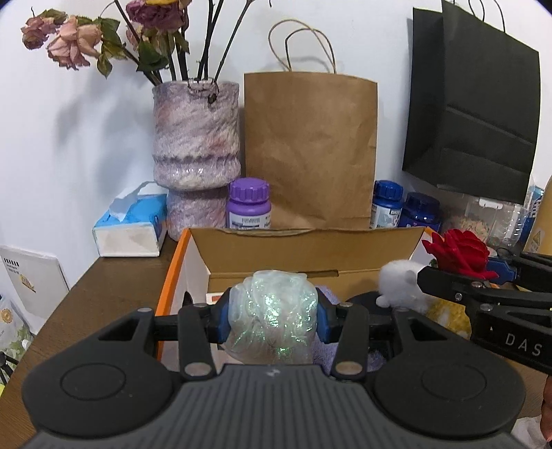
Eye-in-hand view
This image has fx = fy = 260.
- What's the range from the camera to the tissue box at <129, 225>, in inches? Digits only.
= 12.4
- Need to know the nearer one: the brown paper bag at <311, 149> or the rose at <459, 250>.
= rose
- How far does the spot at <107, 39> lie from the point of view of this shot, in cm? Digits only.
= 20.1
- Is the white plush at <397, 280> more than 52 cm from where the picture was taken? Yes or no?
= No
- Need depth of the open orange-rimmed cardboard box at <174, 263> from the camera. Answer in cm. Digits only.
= 21.4
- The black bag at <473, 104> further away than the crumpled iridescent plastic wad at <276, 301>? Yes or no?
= Yes
